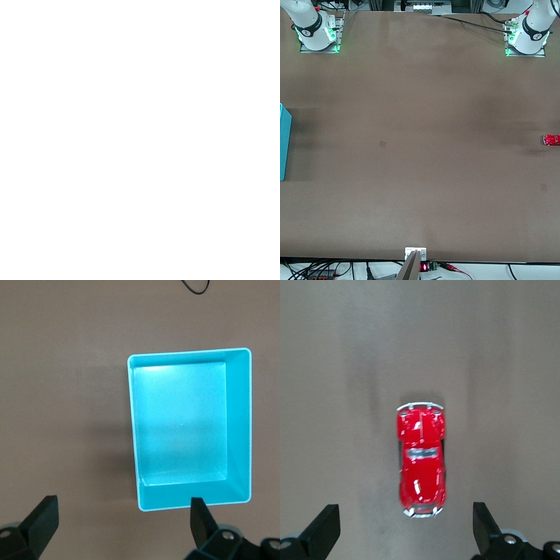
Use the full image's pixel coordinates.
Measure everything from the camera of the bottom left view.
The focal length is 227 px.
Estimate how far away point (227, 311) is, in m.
0.519
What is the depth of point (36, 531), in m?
0.119
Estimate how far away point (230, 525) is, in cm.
58.7
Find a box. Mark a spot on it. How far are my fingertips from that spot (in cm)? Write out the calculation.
Where the fingertips would meet: at (126, 503), depth: about 16.4 cm
Box: at (240, 425), depth: about 49.4 cm
Ahead = object depth - fingertip depth = 49.4 - 16.4 = 33.0 cm
Right of the fingertips: about 22.7 cm
Down from the fingertips: about -5.0 cm
Distance = sqrt(ahead^2 + right^2 + down^2) = sqrt(33.0^2 + 22.7^2 + (-5.0)^2) = 40.4 cm
